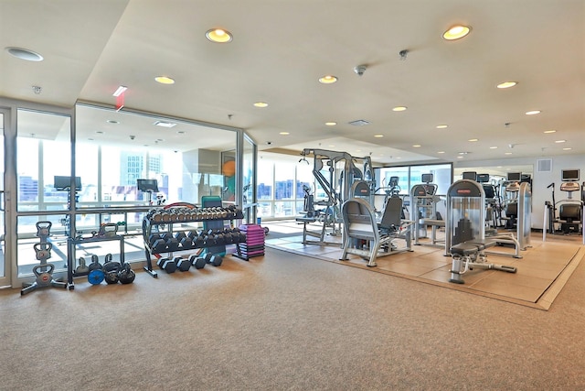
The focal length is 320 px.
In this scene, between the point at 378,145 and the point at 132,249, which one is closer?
the point at 132,249

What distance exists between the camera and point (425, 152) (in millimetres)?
9664

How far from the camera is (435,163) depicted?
12.8 m

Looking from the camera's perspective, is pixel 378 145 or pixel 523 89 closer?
pixel 523 89

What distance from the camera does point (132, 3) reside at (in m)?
2.09

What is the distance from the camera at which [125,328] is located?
9.03 feet

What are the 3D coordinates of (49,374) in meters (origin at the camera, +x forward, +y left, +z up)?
(2.07, 1.56, -1.15)

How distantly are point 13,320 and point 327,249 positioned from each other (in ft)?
15.9

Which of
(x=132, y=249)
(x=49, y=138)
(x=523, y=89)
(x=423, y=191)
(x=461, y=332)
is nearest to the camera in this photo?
(x=461, y=332)

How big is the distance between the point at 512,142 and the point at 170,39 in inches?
309

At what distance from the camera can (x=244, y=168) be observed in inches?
260

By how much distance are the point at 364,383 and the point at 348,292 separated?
1765mm

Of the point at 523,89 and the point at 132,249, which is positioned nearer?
the point at 523,89

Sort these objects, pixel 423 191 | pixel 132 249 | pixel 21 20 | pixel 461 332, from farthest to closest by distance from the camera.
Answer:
pixel 423 191 > pixel 132 249 > pixel 461 332 > pixel 21 20

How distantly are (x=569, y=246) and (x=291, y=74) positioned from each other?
24.7 ft

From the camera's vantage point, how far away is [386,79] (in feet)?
11.4

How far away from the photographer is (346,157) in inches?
272

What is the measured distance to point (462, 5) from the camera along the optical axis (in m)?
2.11

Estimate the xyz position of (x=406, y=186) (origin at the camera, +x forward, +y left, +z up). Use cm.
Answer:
(1412, -500, 40)

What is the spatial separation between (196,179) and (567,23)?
6.80 m

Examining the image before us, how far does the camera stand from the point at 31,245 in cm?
537

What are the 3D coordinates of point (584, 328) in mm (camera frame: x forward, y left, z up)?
(2773, -2523, -1145)

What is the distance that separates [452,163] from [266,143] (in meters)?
8.12
